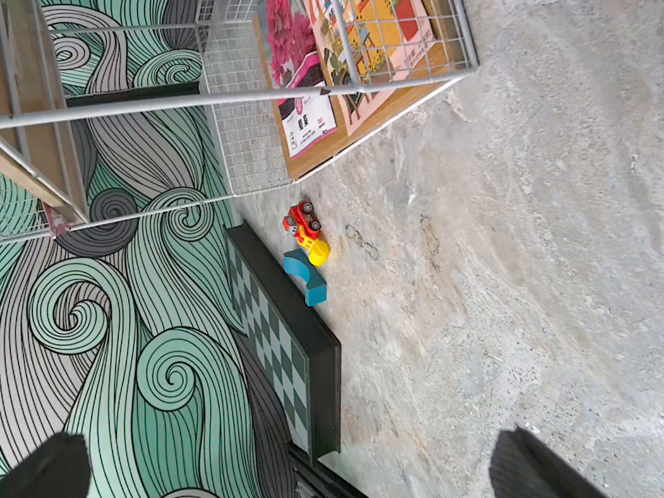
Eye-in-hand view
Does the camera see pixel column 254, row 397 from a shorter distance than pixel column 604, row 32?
nope
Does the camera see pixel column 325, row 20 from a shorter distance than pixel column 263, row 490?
yep
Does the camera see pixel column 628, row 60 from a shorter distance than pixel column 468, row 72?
yep
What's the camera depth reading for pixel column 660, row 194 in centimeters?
19.0 centimetres
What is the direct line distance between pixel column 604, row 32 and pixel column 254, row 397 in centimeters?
80.7 centimetres
